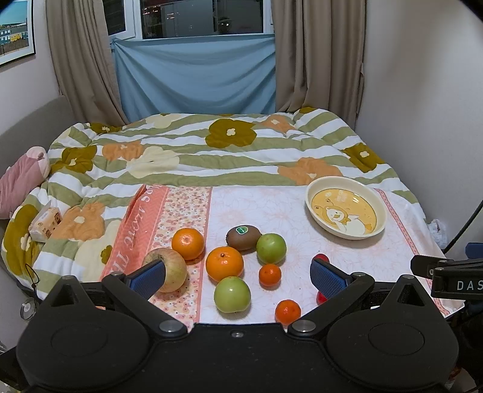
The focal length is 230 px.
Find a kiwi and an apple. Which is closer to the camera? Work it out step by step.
Kiwi: at (242, 238), depth ≈ 39.2 cm
Apple: at (232, 296), depth ≈ 29.9 cm
Comparison: 29.9 < 39.2
Answer: apple
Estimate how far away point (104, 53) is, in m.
1.033
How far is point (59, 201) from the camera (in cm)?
74.2
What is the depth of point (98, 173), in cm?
93.4
